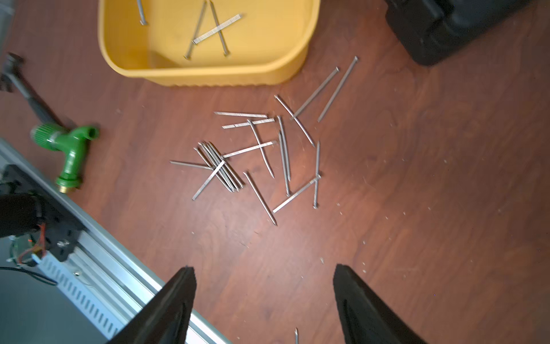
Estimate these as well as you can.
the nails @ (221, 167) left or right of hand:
Left.
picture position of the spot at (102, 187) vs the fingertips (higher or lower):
Higher.
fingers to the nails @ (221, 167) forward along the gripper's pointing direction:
0.165 m.
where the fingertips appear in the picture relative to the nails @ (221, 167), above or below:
Below.
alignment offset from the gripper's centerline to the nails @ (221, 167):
0.059 m left, 0.024 m down.
